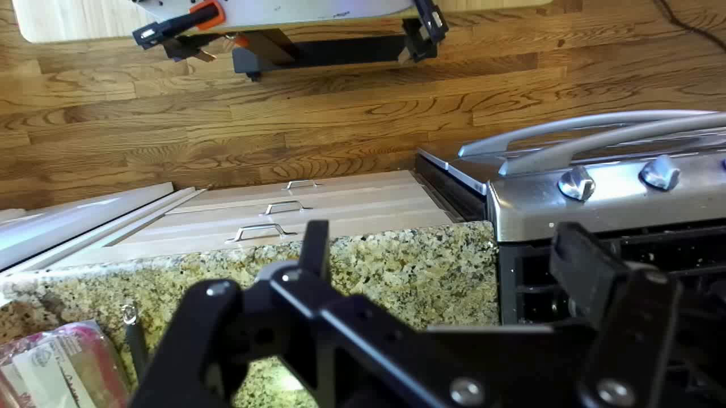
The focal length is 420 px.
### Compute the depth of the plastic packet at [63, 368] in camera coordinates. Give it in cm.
Depth: 60.2 cm.

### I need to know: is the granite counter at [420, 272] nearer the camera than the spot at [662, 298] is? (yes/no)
no

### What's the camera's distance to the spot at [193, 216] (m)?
Approximately 1.028 m.

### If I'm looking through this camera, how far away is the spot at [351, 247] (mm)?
Maybe 642 mm.

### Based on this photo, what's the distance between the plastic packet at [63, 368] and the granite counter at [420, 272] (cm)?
They're about 54.1 cm apart.

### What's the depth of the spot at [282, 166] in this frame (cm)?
It's about 156.2 cm away.

